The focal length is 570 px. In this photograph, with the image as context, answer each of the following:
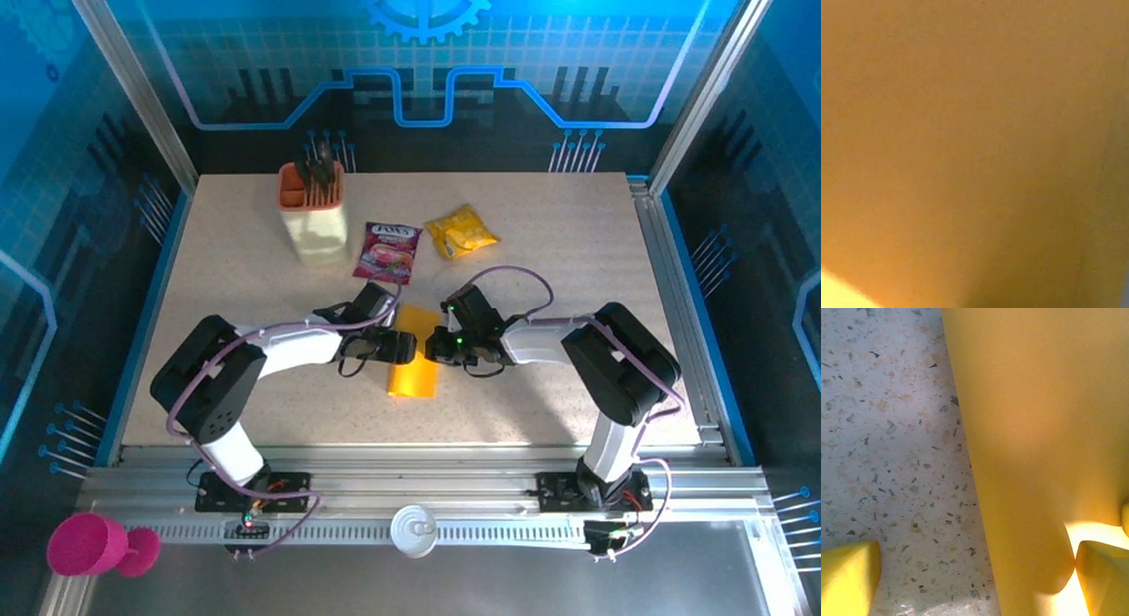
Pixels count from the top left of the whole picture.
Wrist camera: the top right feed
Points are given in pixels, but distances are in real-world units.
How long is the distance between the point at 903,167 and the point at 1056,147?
2.5 centimetres

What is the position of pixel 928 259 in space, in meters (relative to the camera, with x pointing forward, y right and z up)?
(0.090, -0.008, -0.017)

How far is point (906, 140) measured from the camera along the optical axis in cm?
8.8

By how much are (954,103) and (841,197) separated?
0.027 meters

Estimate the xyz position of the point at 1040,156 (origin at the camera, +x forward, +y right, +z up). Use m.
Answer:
(0.079, 0.009, 0.000)

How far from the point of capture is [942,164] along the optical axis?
0.086m

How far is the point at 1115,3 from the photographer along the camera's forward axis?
0.071 metres

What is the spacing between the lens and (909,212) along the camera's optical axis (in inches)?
3.54

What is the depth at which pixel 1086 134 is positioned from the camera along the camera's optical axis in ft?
0.248

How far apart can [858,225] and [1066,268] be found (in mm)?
36

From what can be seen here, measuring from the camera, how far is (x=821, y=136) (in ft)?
0.311

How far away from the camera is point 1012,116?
8.0cm

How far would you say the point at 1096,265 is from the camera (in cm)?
7.9

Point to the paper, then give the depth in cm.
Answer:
(909, 19), 8.4 cm
